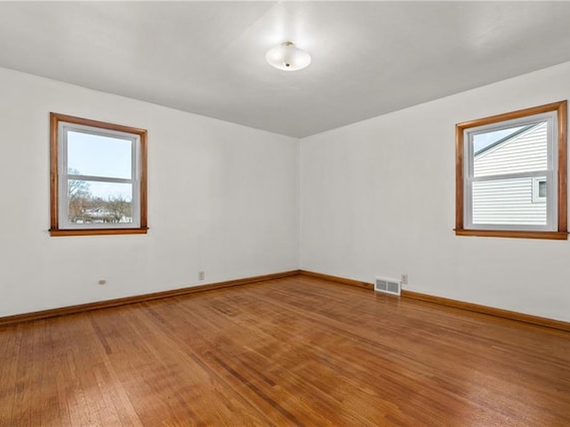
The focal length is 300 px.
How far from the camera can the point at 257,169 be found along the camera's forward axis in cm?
549

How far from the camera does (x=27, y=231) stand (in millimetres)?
3347

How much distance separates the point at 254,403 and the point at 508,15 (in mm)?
3367

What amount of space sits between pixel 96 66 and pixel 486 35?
12.3ft

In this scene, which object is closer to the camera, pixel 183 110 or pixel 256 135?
pixel 183 110

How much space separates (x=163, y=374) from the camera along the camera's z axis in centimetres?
220

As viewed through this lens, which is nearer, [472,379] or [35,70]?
[472,379]

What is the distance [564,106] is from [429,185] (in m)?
1.56

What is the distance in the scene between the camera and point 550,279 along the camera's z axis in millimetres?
3150

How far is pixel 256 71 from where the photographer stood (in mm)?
3269

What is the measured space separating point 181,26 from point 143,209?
2502mm

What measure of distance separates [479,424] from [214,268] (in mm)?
3917

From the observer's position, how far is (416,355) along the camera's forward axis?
248 cm

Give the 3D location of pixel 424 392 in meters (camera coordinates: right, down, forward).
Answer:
(0.91, 1.17, 1.96)

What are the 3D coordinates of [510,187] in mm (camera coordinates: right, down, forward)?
(2640, -300, 3515)

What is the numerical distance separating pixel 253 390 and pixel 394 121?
405 cm

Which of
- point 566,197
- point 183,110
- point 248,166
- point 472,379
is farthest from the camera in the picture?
point 248,166

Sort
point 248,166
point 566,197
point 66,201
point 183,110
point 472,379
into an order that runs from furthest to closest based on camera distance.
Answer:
1. point 248,166
2. point 183,110
3. point 66,201
4. point 566,197
5. point 472,379

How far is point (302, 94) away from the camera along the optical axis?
12.9ft

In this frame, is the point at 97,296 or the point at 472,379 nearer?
the point at 472,379

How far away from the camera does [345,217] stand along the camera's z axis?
207 inches

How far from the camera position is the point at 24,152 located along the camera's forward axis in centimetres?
333

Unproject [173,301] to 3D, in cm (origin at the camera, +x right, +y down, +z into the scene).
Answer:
(-153, 120, 412)
